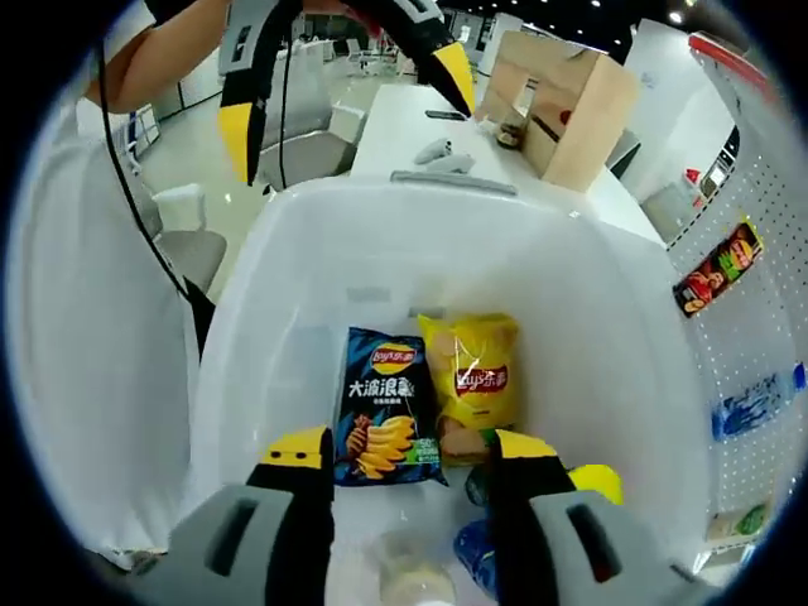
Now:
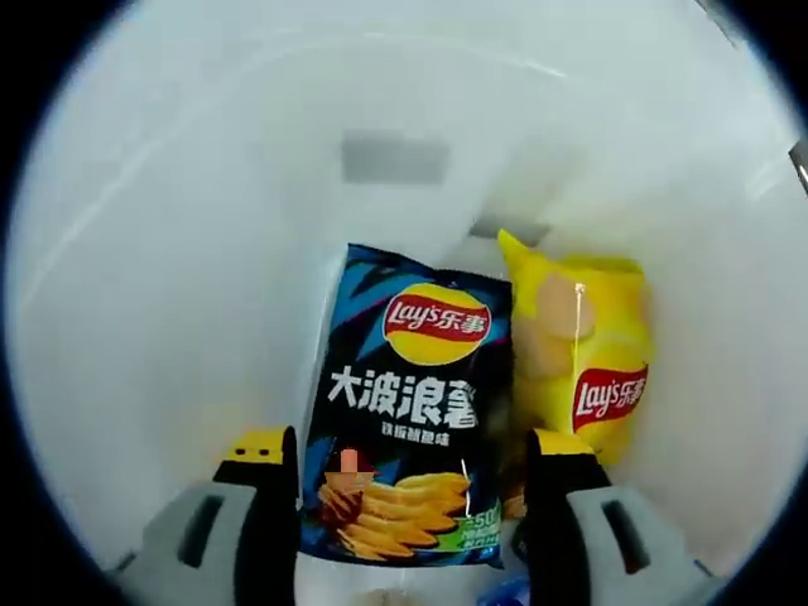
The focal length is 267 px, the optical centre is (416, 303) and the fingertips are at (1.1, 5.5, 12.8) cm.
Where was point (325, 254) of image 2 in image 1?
[339, 332]
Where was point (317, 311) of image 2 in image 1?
[338, 356]
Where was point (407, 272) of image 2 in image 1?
[379, 338]
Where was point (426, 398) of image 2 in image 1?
[390, 385]
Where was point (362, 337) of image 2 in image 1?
[362, 368]
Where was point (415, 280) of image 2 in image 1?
[383, 342]
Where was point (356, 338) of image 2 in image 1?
[359, 369]
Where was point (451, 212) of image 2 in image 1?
[396, 309]
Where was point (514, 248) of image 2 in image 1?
[425, 321]
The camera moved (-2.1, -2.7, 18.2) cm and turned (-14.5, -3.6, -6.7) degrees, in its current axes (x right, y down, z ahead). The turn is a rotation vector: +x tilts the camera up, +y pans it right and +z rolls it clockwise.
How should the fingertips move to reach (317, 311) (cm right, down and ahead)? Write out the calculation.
Match in image 1: (338, 356)
Lens distortion: too large to triangulate
Depth: about 16.4 cm
Right of the camera: about -6.4 cm
Down from the camera: about 0.5 cm
Offset = (right, down, depth) - fingertips = (-6.4, 0.5, 16.4) - (1.1, 5.5, 12.8) = (-7.5, -5.0, 3.6) cm
Between the fingers? no
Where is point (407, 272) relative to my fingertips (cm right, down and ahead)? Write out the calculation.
Match in image 1: (379, 338)
Lens distortion: too large to triangulate
Depth: about 15.6 cm
Right of the camera = (x - centre x) * depth / focal length = (407 - 416) * 15.6 / 267 = -0.5 cm
Down from the camera = (y - centre y) * depth / focal length = (272 - 303) * 15.6 / 267 = -1.8 cm
Offset = (right, down, depth) - fingertips = (-0.5, -1.8, 15.6) - (1.1, 5.5, 12.8) = (-1.6, -7.3, 2.8) cm
Between the fingers? no
